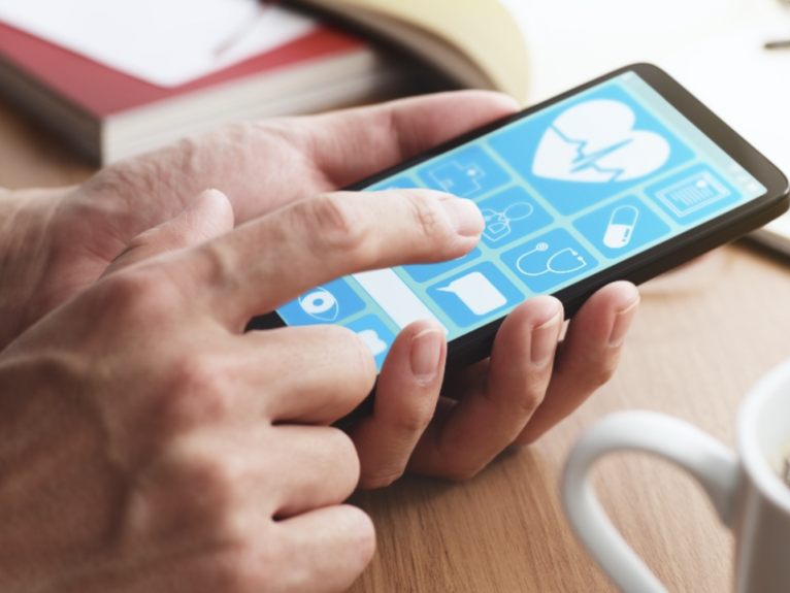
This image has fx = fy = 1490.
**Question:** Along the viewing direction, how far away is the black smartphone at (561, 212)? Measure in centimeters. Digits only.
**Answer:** 35.8

